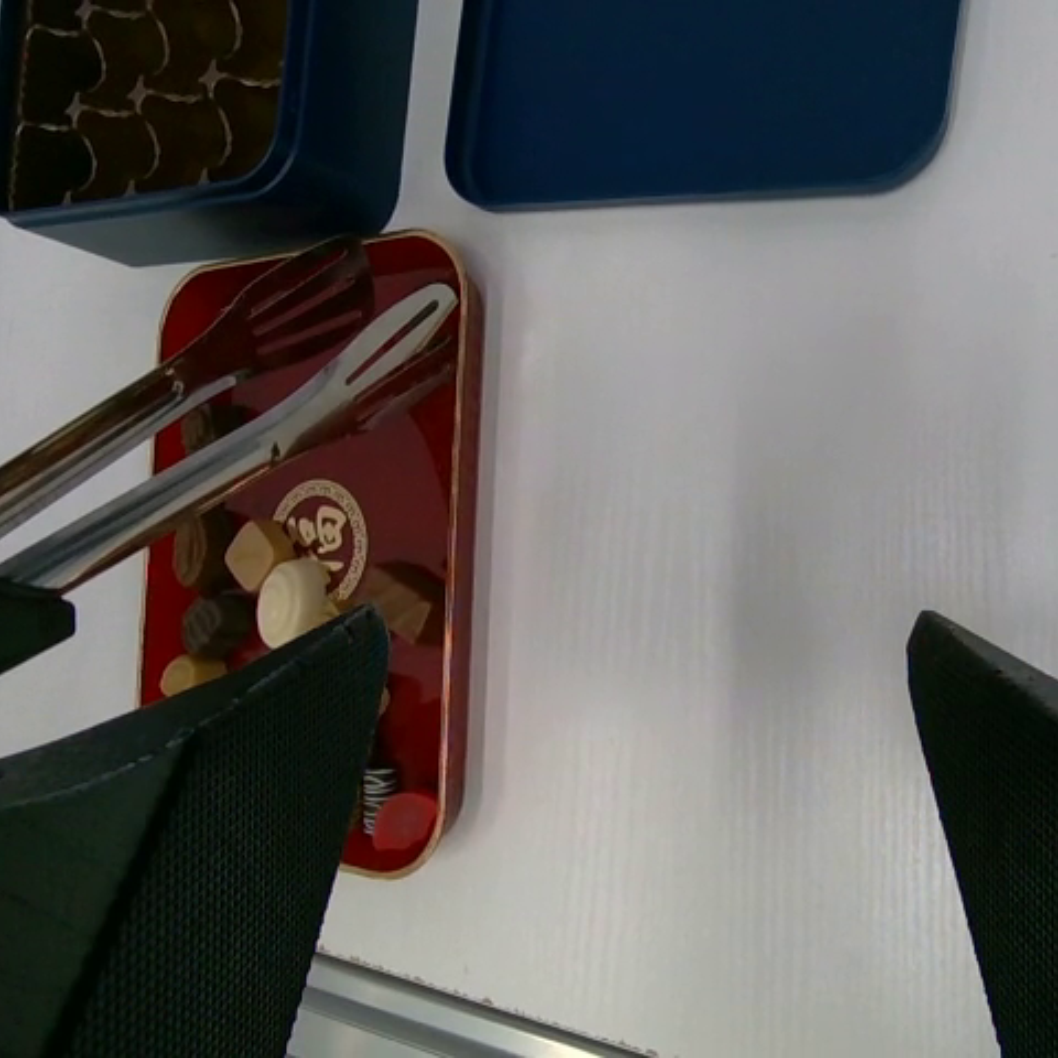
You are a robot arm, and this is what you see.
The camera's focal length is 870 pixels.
The camera sees the chocolate at (219, 622) at a depth of 354 mm.
From the lens, the red tray is about 337 mm away.
The width across the chocolate at (219, 622) works out to 28 mm.
